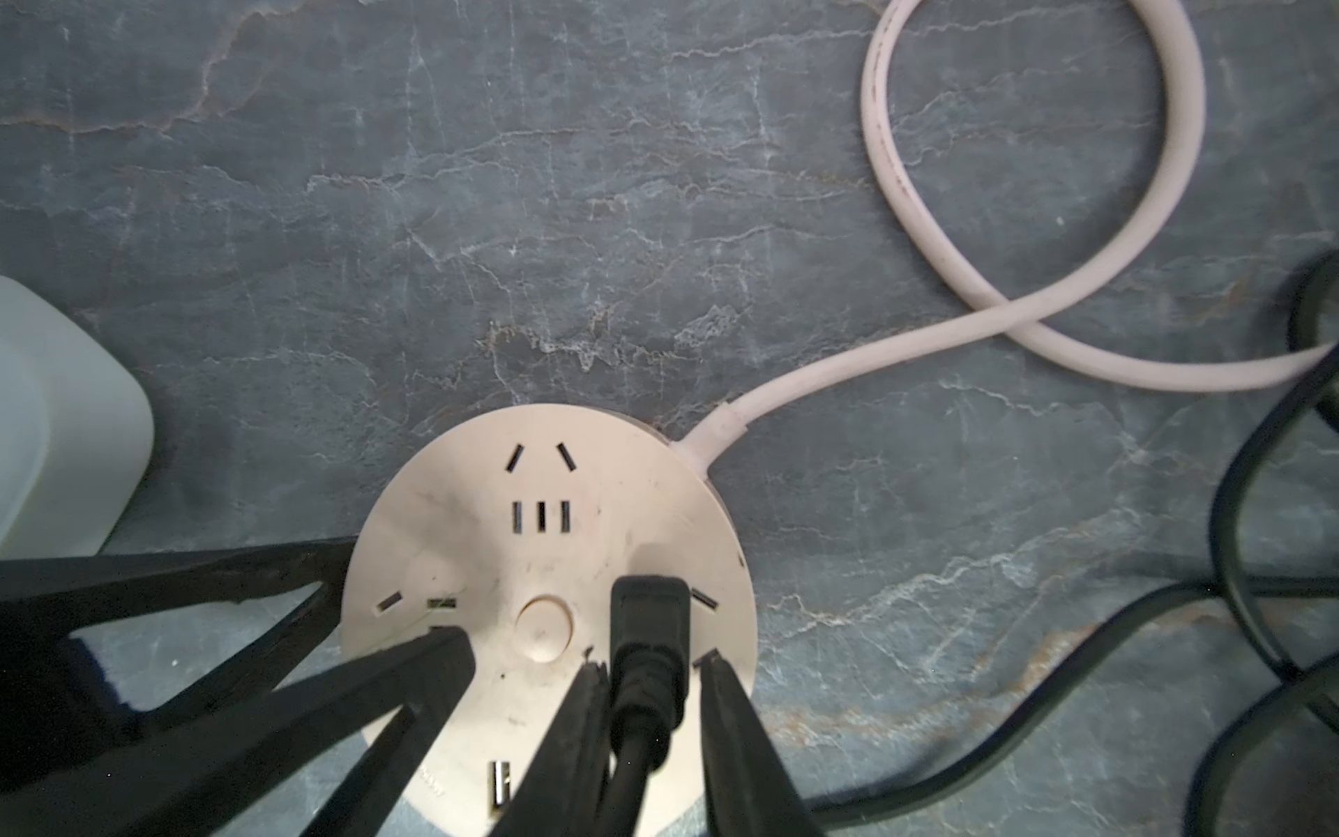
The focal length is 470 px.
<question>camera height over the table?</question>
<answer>14.8 centimeters.</answer>
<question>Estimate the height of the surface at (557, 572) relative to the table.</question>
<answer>2.9 centimeters.</answer>
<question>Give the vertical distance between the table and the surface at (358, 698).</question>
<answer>6.4 centimeters.</answer>
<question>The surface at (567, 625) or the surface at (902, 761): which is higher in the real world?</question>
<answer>The surface at (567, 625).</answer>
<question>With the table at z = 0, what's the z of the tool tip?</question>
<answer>5.1 centimeters.</answer>
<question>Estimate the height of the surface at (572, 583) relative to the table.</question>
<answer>2.9 centimeters.</answer>
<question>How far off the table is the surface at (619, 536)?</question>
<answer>2.9 centimeters.</answer>
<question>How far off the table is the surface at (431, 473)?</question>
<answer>2.9 centimeters.</answer>
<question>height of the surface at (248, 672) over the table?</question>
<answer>3.2 centimeters.</answer>
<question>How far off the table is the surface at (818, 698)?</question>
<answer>0.0 centimeters.</answer>
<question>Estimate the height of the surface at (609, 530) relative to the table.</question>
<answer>2.9 centimeters.</answer>
